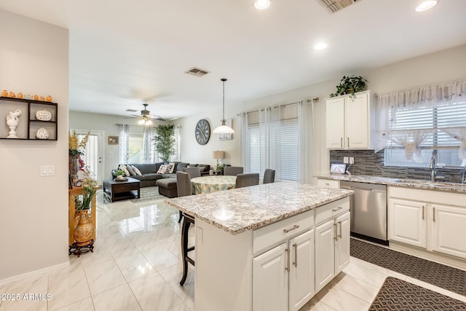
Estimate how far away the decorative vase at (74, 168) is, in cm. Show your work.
Opposite edges: (73, 156), (73, 178)
Actual span ≈ 29.3 cm
Span in the image = 178 − 156 = 22 px
Focal length ≈ 210 px
Depth = focal length × actual span / span in the image = 210 × 29.3 / 22 = 279.7 cm
